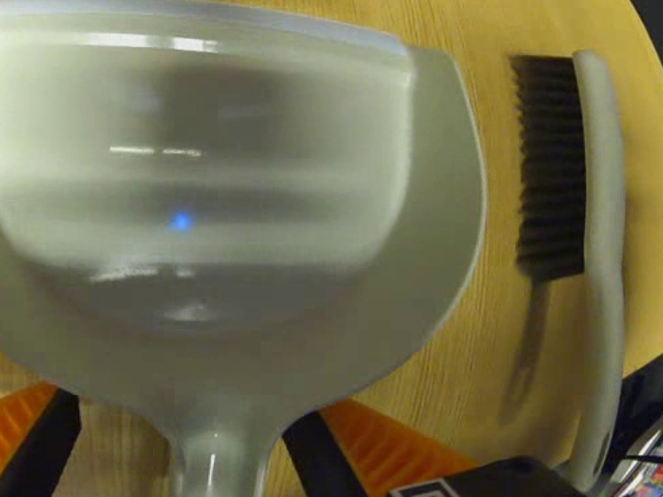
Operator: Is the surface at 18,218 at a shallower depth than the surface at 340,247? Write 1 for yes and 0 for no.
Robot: 1
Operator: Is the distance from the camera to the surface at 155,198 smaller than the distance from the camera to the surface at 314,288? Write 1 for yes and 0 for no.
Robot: 1
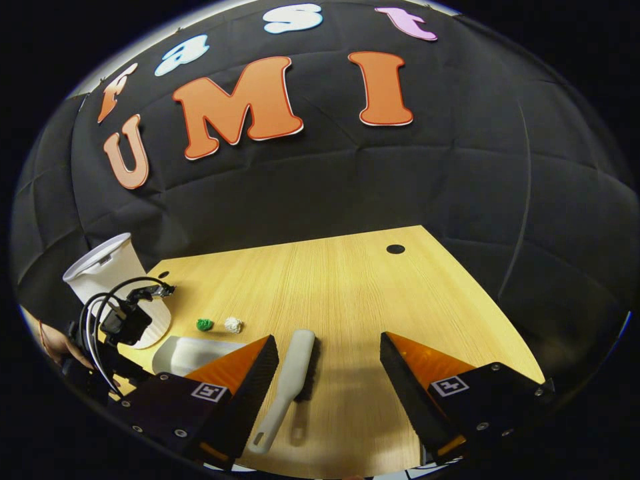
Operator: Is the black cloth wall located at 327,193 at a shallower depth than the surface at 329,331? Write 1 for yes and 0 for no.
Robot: 0
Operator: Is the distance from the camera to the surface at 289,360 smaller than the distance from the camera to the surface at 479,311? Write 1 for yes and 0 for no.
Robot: 1
